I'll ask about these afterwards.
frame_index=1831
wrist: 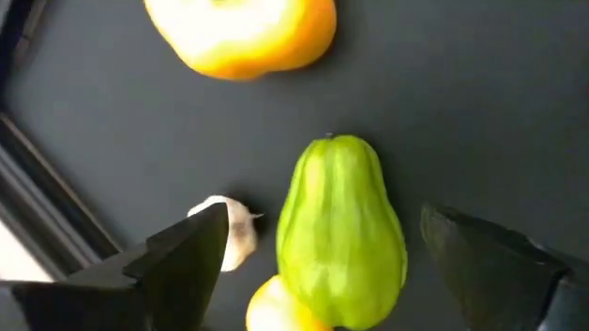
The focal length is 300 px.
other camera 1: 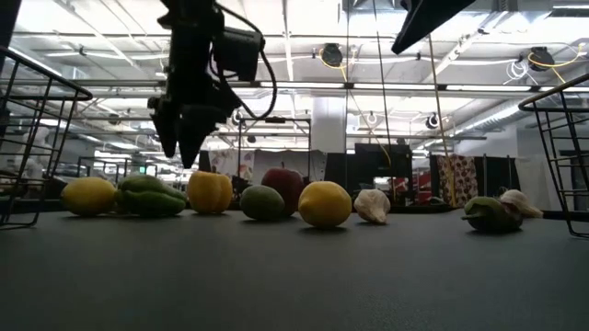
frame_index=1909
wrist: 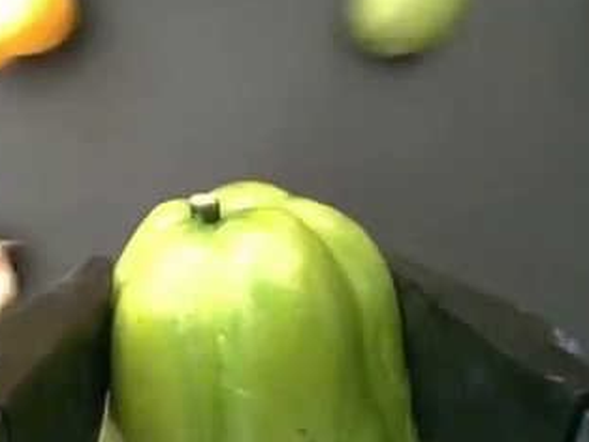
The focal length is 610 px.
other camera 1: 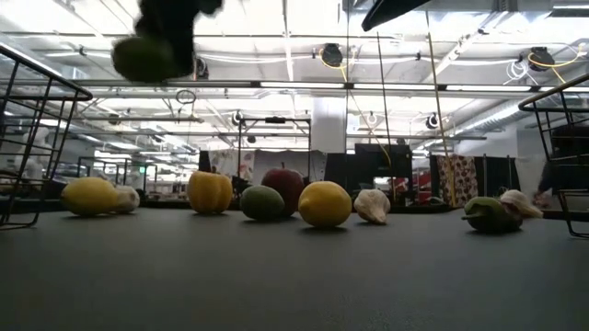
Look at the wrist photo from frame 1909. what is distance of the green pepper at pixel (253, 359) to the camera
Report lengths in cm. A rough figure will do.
8 centimetres.

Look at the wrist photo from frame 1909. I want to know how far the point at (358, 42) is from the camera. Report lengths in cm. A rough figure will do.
30 centimetres.

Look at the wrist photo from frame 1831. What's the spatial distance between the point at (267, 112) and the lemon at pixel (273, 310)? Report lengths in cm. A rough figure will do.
12 centimetres.

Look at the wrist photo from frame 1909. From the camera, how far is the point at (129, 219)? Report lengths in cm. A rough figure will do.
31 centimetres.

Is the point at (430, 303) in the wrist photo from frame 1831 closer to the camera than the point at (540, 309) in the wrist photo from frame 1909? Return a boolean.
True

